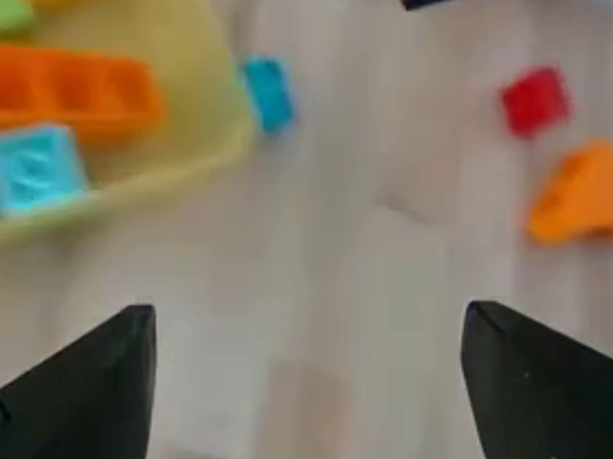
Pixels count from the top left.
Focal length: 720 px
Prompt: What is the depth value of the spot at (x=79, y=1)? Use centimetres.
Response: Roughly 35.1cm from the viewpoint.

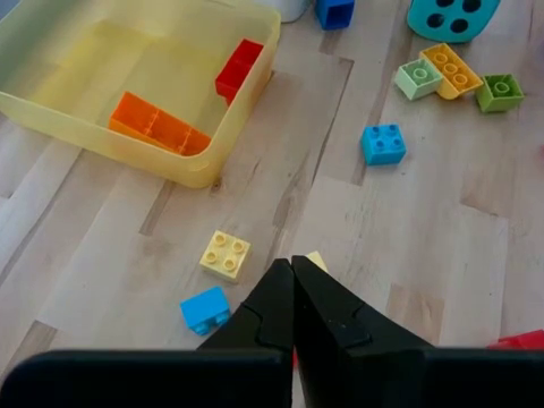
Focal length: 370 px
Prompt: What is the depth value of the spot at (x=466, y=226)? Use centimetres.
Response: Roughly 33.0cm from the viewpoint.

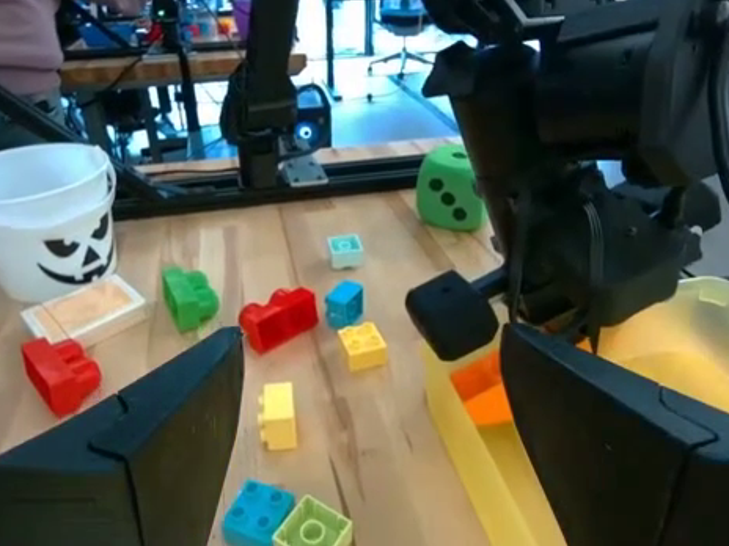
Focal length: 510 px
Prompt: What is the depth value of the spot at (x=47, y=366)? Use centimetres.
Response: Roughly 36.6cm from the viewpoint.

